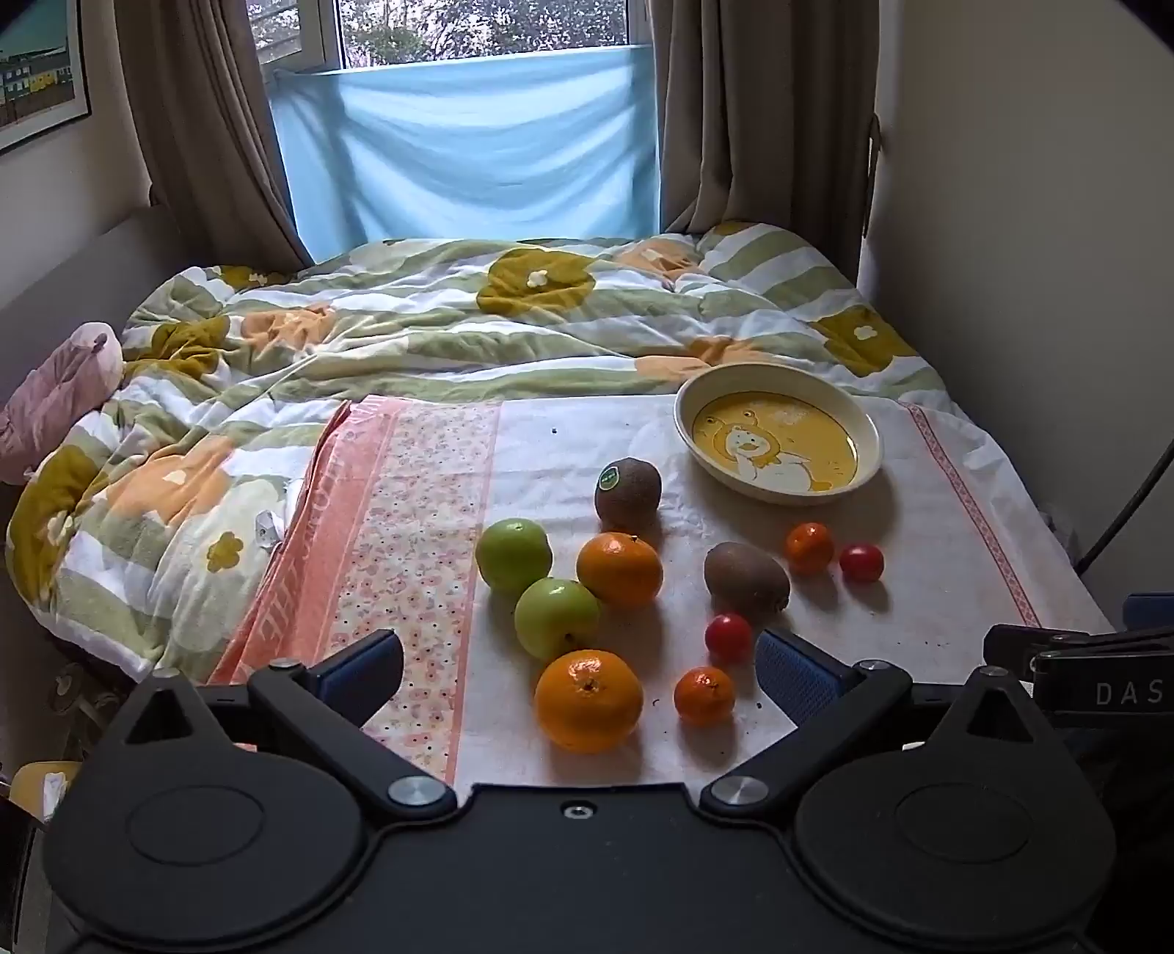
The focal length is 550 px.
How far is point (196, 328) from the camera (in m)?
0.98
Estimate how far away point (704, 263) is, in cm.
124.8
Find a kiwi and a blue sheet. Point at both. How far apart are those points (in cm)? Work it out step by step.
Kiwi: pixel (625, 488), depth ≈ 40.6 cm
Blue sheet: pixel (527, 144), depth ≈ 133.3 cm
Offset across the image ≈ 106.6 cm
Depth offset = 133.3 − 40.6 = 92.7 cm
Distance = √(offset across the image² + depth offset²) = √(106.6² + 92.7²) = 141.3 cm
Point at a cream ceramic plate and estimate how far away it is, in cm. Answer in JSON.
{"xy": [780, 435], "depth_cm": 49.1}
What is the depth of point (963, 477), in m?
0.45
